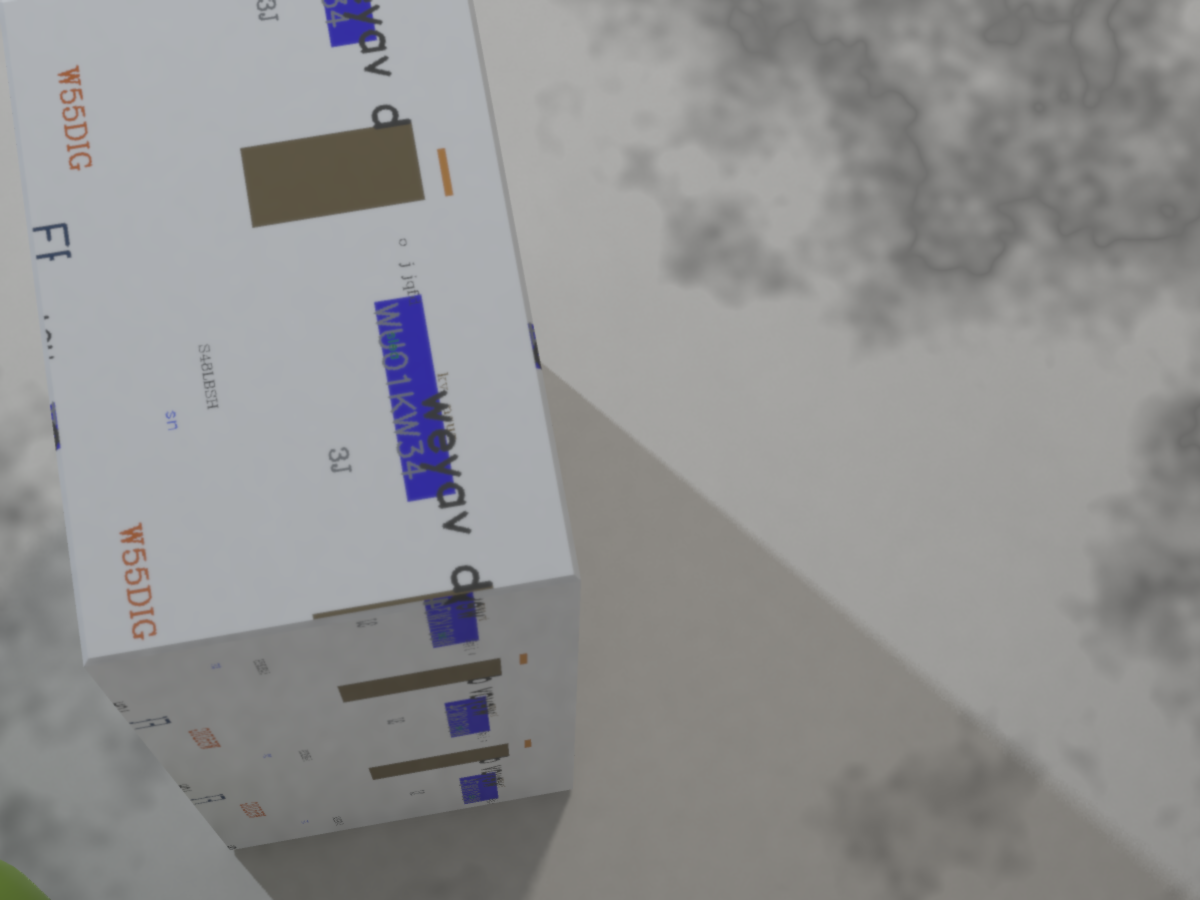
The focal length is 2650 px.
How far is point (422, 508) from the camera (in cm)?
34.5
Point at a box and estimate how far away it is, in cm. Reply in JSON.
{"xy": [297, 404], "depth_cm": 34.9}
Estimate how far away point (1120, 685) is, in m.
0.504
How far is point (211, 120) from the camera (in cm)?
36.0
